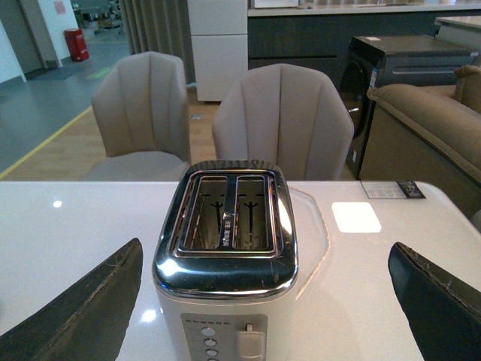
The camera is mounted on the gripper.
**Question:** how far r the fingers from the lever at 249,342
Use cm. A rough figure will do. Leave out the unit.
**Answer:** 24

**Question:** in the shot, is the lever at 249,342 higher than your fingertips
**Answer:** no

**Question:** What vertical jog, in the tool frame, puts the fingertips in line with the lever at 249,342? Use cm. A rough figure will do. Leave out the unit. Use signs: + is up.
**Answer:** -22

